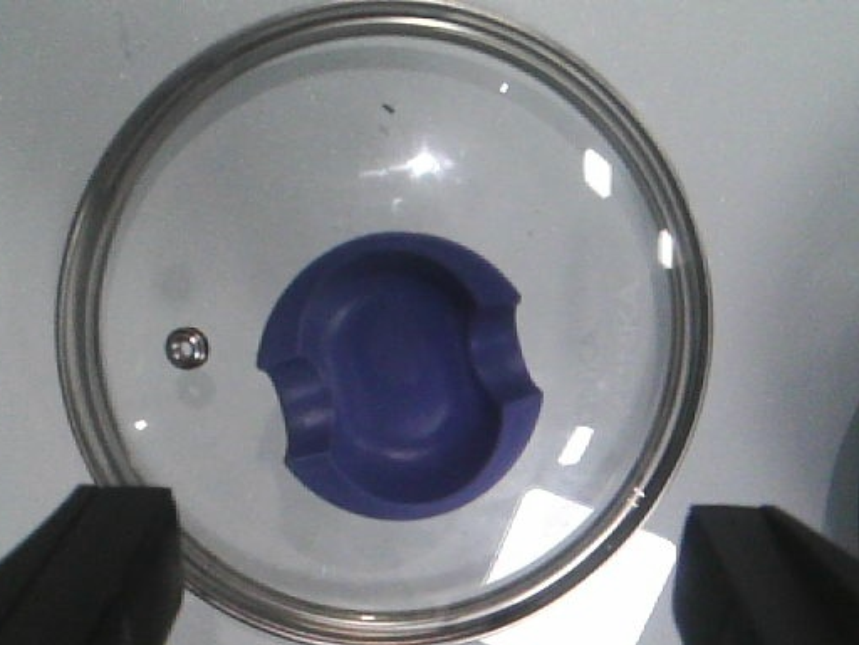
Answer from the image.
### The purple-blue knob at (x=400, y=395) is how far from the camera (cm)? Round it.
The depth of the purple-blue knob at (x=400, y=395) is 18 cm.

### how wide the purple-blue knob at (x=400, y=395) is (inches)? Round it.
The purple-blue knob at (x=400, y=395) has a width of 2 in.

